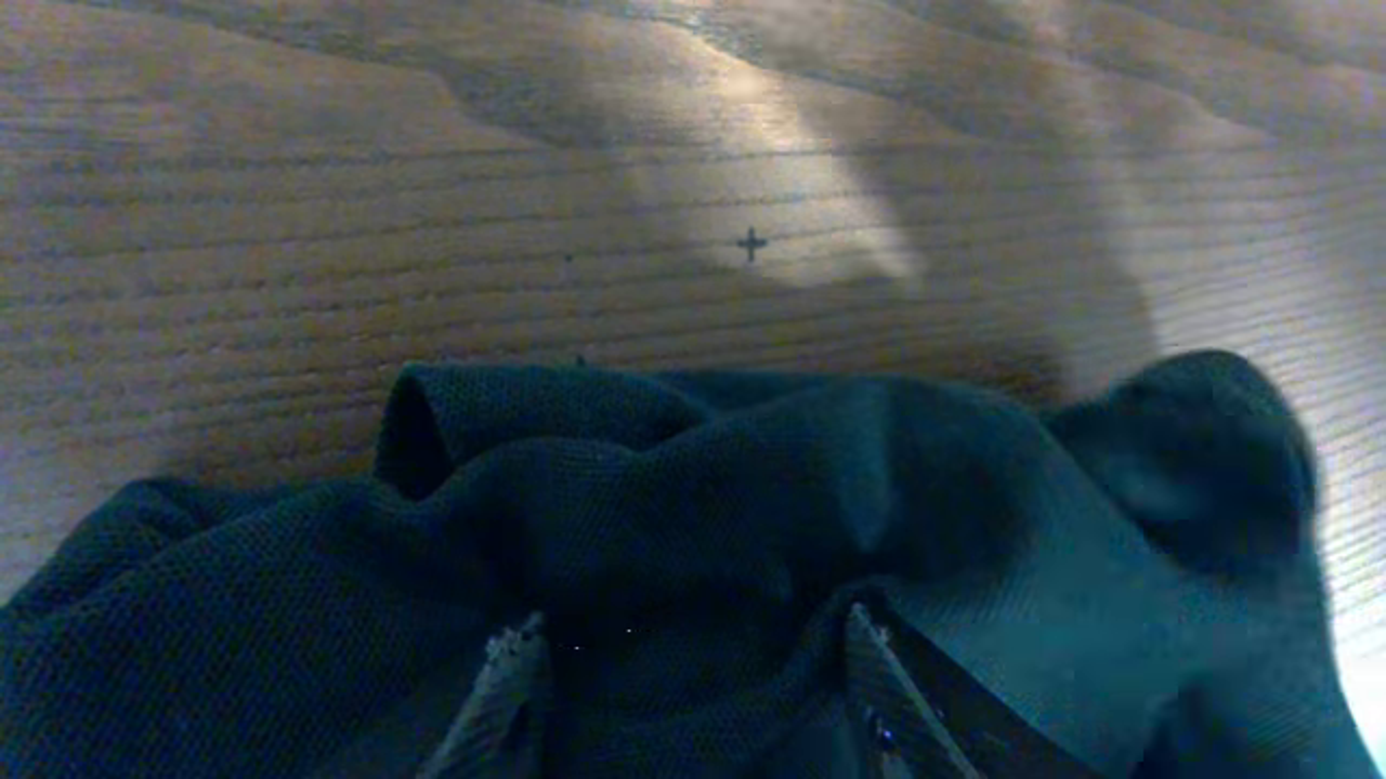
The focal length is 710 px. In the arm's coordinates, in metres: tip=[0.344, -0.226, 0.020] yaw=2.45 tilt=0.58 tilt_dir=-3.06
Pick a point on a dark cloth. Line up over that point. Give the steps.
Dark cloth: at (665, 507)
Where the gripper would land: (693, 639)
Gap right in the image ≈ -0.005 m
Gap up in the image ≈ 0.018 m
Image right, in the arm's axes = (cos(yaw), sin(yaw)) = (cos(2.45), sin(2.45)) = (-0.770, 0.638)
Image up, in the arm's axes = (-sin(yaw), cos(yaw)) = (-0.638, -0.770)
Move = gap right × image right + gap up × image up = -0.005 × (-0.770, 0.638) + 0.018 × (-0.638, -0.770) = (-0.008, -0.017) m
Target = tip + move = (0.344, -0.226) + (-0.008, -0.017) = (0.336, -0.243) m
Distance to move = √((-0.008)² + (-0.017)²) = 0.019 m
Already lined up (within 0.02 m)? 0.019 < 0.02, so yes
